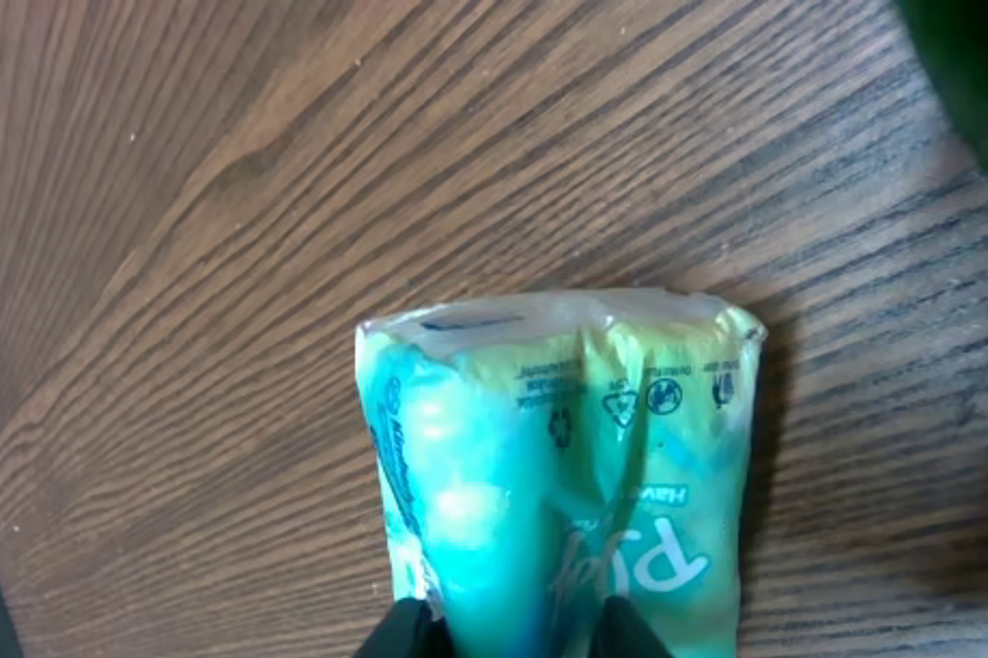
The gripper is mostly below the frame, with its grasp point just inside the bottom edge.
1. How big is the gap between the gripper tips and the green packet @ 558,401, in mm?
36 mm
